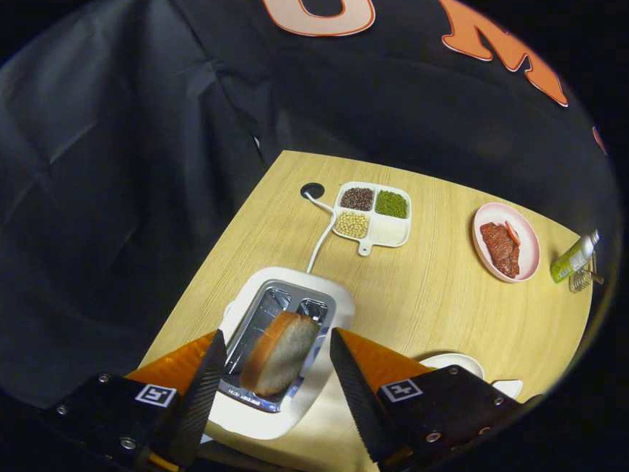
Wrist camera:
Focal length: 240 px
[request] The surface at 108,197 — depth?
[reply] 500mm.
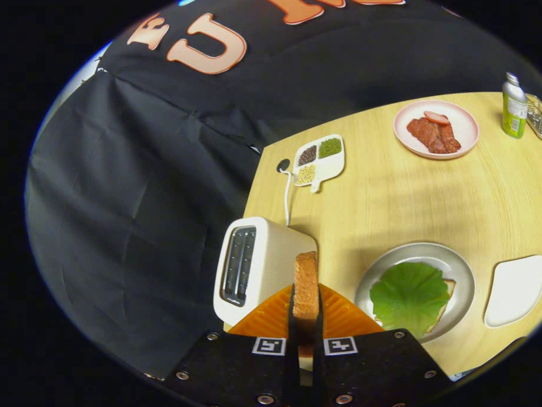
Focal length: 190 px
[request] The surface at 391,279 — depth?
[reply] 245mm.
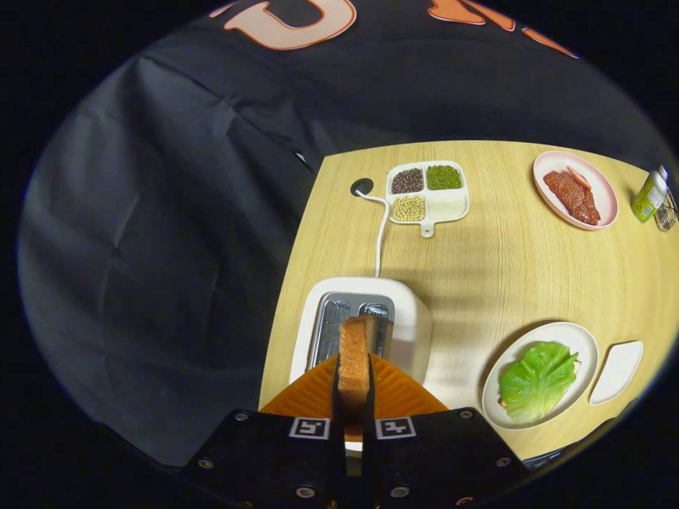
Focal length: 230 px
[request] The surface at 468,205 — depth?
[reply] 360mm.
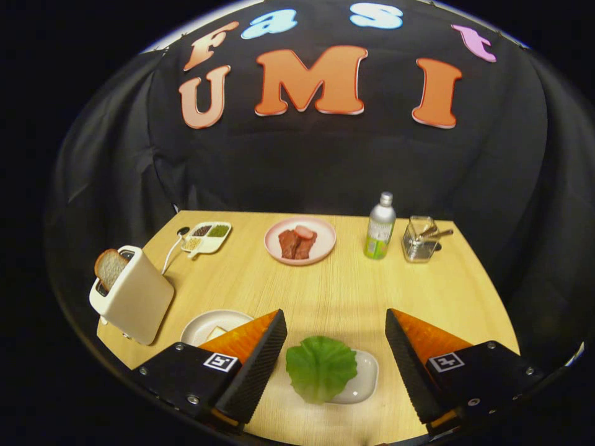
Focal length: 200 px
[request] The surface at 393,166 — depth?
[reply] 583mm.
